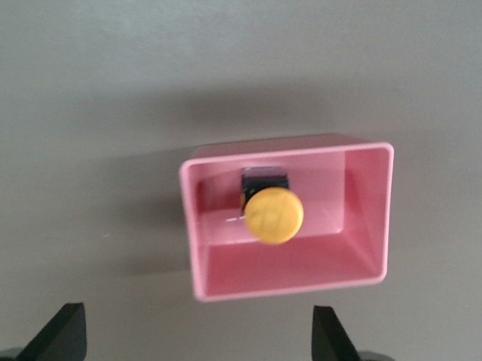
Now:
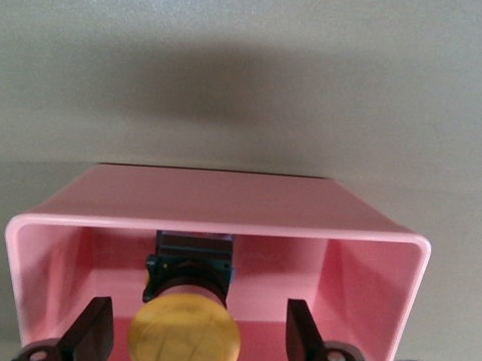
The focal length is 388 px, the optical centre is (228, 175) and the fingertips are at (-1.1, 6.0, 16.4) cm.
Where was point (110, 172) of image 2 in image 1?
[211, 147]
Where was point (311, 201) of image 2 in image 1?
[328, 140]
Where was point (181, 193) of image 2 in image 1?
[255, 147]
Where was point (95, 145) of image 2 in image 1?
[198, 135]
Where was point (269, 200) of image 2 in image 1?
[305, 143]
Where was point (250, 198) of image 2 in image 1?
[294, 143]
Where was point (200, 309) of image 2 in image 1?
[280, 193]
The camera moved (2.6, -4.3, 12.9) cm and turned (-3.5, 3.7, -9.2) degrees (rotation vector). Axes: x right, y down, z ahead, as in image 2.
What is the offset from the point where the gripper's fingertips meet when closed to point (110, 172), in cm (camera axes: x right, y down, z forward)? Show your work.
Match in image 1: (211, 147)
Lens distortion: small
Without the rotation = (211, 147) rotated by (3.5, -3.7, 9.2) degrees = (192, 119)
Disparity in x = 192 − 110 = 82 px
Pixels from centre = 192 − 228 = -36 px
Depth = (focal length × move right − pixels from centre × move ahead) / disparity = (388 × 2.6 − (-36) × 12.9) / 82 = (1008.8 − (-464.4)) / 82 = 1473.2 / 82 = 18.0 cm
Right of the camera = (x − centre x) × depth / focal length = (110 − 228) × 18.0 / 388 = -5.5 cm
Down from the camera = (y − centre y) × depth / focal length = (172 − 175) × 18.0 / 388 = -0.1 cm
From the fingertips = (right, down, depth) − fingertips = (-5.5, -0.1, 18.0) − (-1.1, 6.0, 16.4) = (-4.4, -6.1, 1.6) cm
Would the fingertips close on that exact spot? no
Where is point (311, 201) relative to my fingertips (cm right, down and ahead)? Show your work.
Match in image 1: (328, 140)
Lens distortion: small
Without the rotation = (328, 140) rotated by (3.5, -3.7, 9.2) degrees = (308, 131)
Disparity in y = 131 − 201 = -70 px
Pixels from centre = 131 − 175 = -44 px
Depth = (focal length × move down − pixels from centre × move ahead) / disparity = (388 × (-4.3) − (-44) × 12.9) / (-70) = (-1668.4 − (-567.6)) / (-70) = -1100.8 / (-70) = 15.7 cm
Right of the camera = (x − centre x) × depth / focal length = (311 − 228) × 15.7 / 388 = 3.4 cm
Down from the camera = (y − centre y) × depth / focal length = (201 − 175) × 15.7 / 388 = 1.1 cm
From the fingertips = (right, down, depth) − fingertips = (3.4, 1.1, 15.7) − (-1.1, 6.0, 16.4) = (4.5, -4.9, -0.7) cm
Would the fingertips close on that exact spot? no
